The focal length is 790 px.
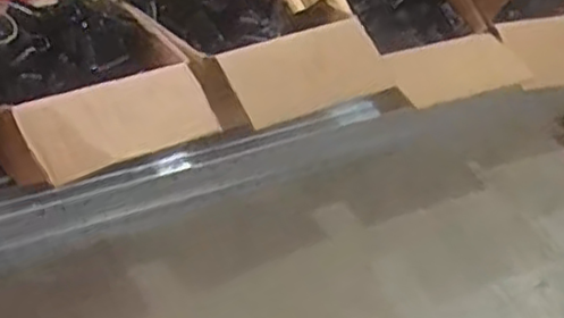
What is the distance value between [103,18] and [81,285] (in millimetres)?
420

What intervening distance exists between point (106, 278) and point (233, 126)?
310 mm

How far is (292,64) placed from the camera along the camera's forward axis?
121.1 cm

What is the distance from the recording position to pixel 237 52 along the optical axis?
1186 millimetres

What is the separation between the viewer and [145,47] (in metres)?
1.188

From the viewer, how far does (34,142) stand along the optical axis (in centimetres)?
102.5

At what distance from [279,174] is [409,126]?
0.311 metres

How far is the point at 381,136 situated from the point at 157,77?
586mm

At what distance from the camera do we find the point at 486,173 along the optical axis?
5.046 ft

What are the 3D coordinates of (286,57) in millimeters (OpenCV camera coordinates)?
(4, -151, 1207)

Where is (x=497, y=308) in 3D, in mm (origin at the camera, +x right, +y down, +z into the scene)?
(338, 239, 1323)

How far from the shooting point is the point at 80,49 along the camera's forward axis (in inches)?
47.47

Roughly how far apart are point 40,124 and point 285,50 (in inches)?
15.29

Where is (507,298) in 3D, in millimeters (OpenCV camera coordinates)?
(358, 225, 1341)

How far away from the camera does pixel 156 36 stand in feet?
3.938

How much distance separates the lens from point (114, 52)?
1.195m

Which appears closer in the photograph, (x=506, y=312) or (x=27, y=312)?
(x=27, y=312)

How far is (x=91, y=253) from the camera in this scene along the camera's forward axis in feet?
3.987

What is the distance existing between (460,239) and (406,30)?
1.344ft
